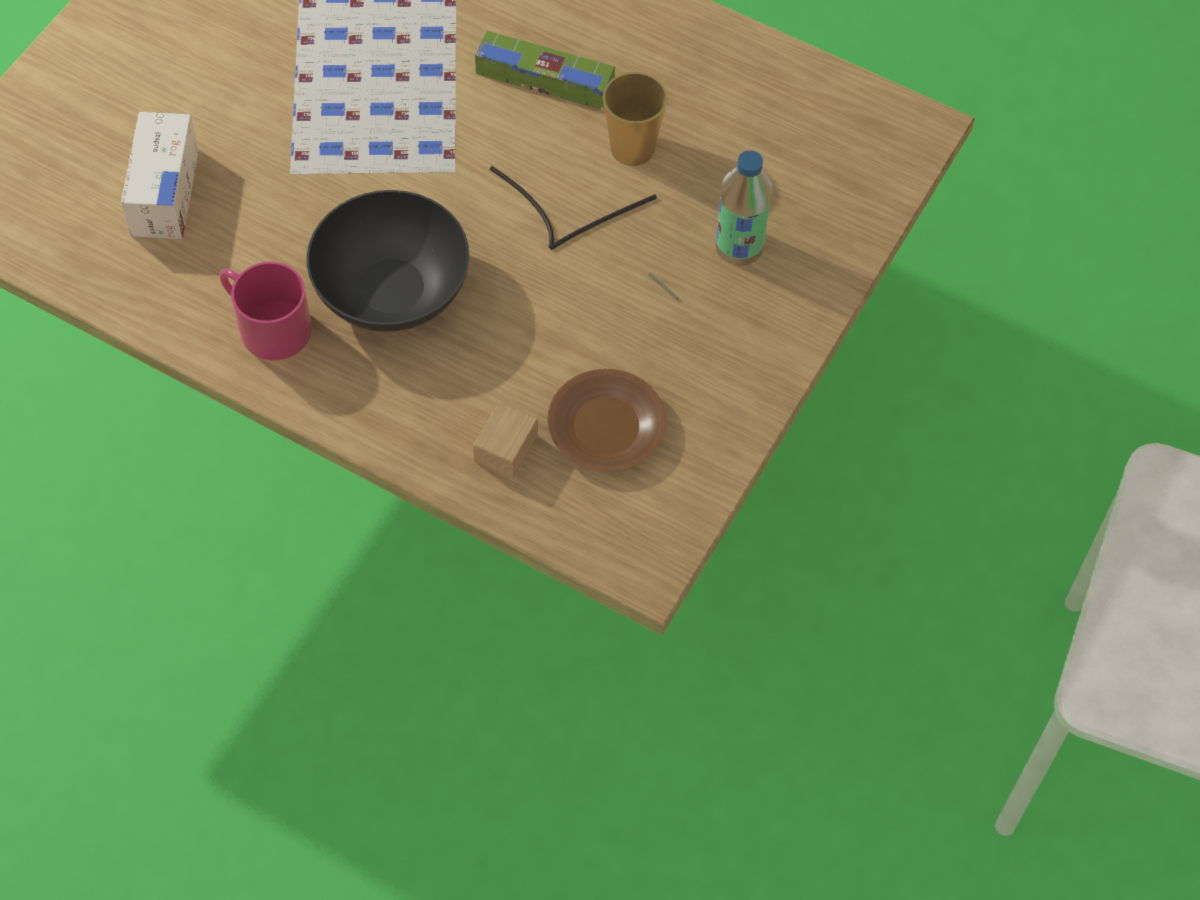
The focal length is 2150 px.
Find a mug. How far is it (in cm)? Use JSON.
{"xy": [270, 309], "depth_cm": 264.2}
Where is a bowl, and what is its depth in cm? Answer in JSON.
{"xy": [388, 260], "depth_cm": 268.0}
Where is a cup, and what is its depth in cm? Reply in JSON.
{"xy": [634, 116], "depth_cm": 276.4}
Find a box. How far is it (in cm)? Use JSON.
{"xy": [543, 69], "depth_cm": 278.7}
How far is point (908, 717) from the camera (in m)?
3.171
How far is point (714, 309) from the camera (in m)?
2.658
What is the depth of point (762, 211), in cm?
260.1
